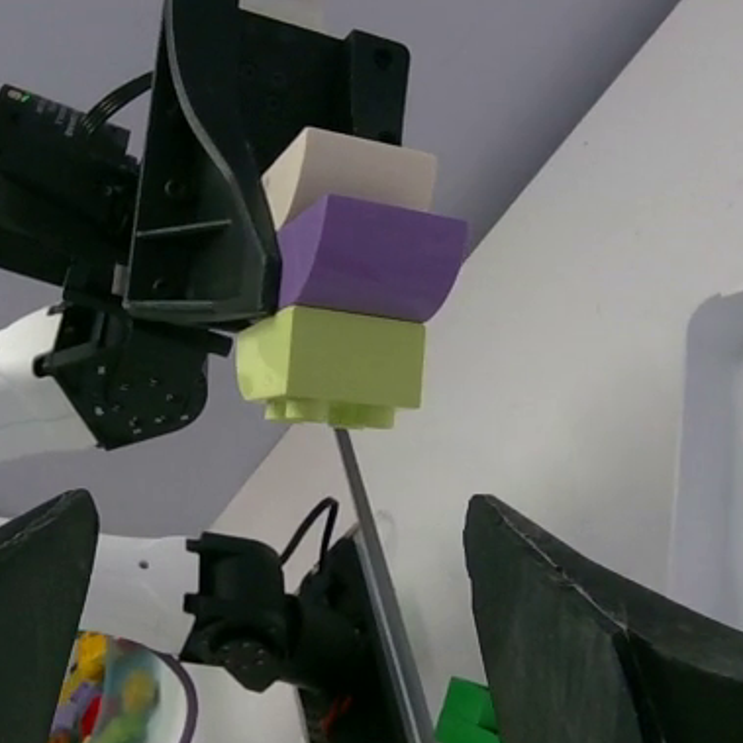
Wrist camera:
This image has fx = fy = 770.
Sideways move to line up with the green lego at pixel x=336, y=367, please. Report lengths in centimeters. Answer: 1.2 centimeters right.
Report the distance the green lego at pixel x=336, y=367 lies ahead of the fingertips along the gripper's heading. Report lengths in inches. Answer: 1.2 inches.
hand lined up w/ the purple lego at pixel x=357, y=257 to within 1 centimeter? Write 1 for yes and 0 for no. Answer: 0
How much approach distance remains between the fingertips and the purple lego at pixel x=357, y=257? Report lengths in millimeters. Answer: 40 millimeters.
